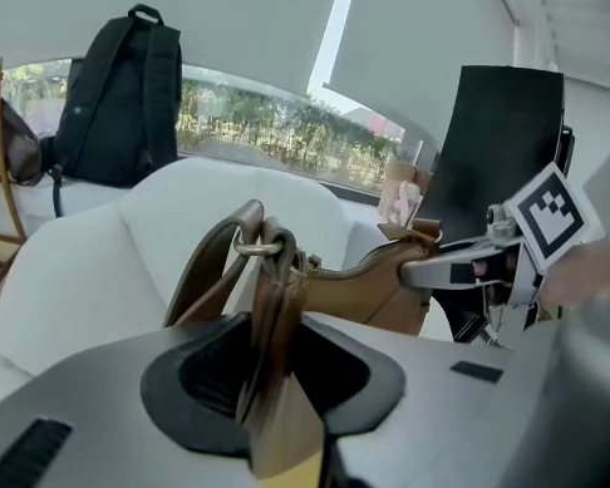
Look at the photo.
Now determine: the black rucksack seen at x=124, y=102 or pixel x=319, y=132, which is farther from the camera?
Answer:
pixel x=319, y=132
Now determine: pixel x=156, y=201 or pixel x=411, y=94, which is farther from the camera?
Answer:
pixel x=411, y=94
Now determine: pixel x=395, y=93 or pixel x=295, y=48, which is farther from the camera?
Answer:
pixel x=395, y=93
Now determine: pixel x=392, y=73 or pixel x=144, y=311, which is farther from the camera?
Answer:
pixel x=392, y=73
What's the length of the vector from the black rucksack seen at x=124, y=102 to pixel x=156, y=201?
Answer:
35.0 centimetres
